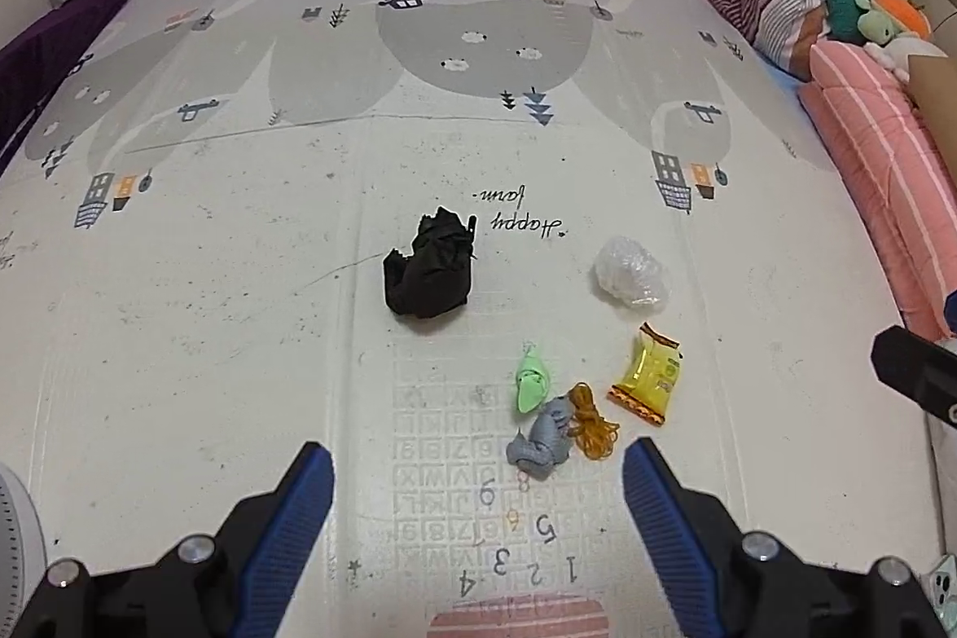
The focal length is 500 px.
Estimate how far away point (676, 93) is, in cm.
71.6
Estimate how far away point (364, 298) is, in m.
0.506
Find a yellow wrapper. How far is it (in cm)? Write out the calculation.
Position in the image: (647, 382)
Edge pixels: (633, 412), (670, 339)
Span in the image = sqrt((670 - 633)**2 + (412 - 339)**2) = 82 px
Actual span ~ 8.1 cm
Depth = focal length * actual span / span in the image = 500 * 8.1 / 82 = 49.4 cm
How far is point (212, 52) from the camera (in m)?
0.711
